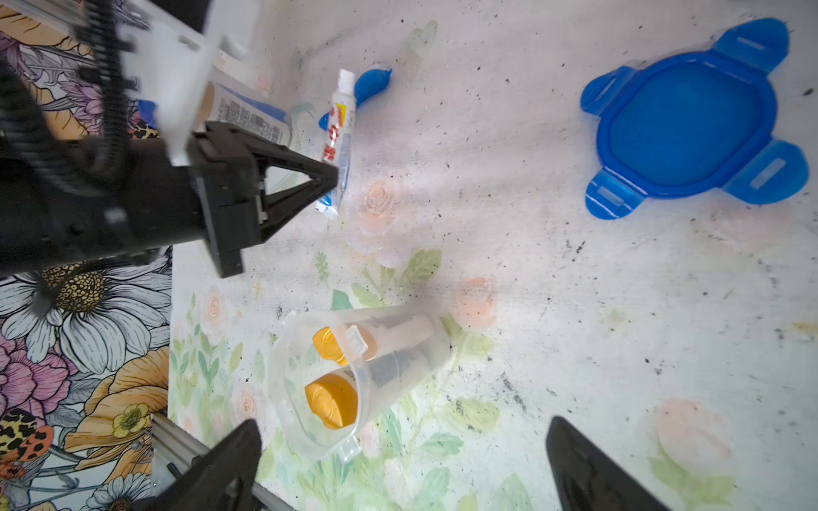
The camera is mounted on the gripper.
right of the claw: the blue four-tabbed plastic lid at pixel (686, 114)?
yes
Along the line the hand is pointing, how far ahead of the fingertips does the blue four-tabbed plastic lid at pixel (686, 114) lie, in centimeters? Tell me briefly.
I'd say 14.8 centimetres.
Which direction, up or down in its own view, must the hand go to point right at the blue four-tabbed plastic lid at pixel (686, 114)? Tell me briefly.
Move the hand up.
